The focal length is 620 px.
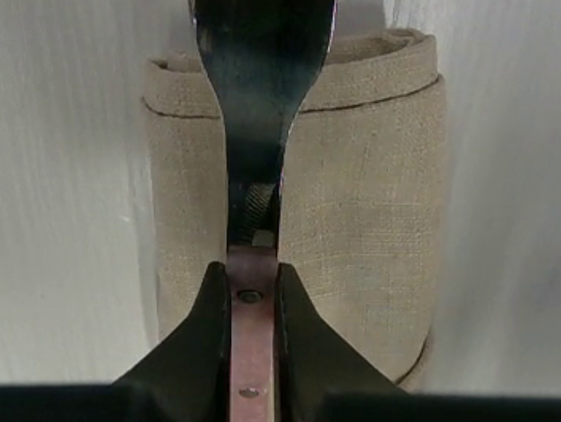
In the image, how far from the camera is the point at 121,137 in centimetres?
16.7

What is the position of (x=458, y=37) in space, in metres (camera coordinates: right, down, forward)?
(0.048, -0.047, 0.169)

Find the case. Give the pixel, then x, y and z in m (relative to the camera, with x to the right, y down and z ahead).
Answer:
[376, 197], at (0.023, -0.003, 0.154)

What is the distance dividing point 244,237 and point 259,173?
1.4 cm

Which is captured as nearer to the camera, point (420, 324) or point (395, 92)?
point (395, 92)

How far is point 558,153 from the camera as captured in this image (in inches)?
7.63

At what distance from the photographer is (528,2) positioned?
0.550 ft

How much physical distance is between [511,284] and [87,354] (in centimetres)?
14.5

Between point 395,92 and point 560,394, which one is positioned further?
point 560,394

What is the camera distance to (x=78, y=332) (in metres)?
0.196

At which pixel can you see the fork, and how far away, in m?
(262, 30), 0.110 m

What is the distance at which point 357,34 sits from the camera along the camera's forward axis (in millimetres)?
163

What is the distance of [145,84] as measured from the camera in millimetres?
145

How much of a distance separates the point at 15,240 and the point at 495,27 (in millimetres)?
147

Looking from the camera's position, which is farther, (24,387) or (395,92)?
(395,92)

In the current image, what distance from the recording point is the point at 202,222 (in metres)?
0.154

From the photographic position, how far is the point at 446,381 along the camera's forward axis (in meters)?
0.237

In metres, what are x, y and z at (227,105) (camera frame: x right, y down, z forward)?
(-0.010, -0.020, 0.115)

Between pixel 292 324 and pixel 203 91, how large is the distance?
0.192 ft
